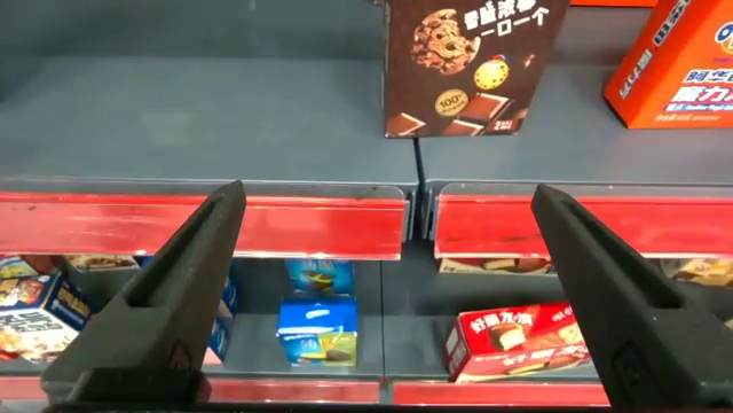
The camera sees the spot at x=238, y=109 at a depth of 10.5 inches.
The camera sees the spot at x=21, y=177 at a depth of 9.0 inches.
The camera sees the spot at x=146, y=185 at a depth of 8.8 inches.
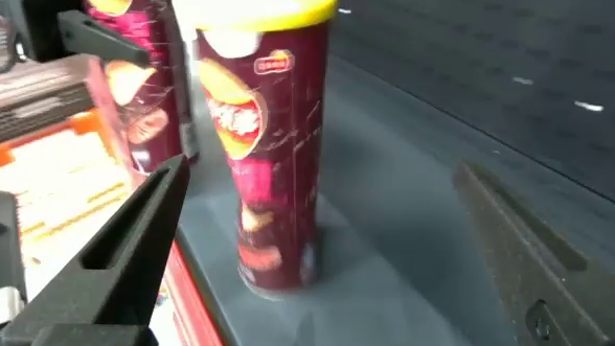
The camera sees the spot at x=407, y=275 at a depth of 11.7 inches.
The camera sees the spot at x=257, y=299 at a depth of 10.9 inches.
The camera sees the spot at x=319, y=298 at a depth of 11.0 inches.
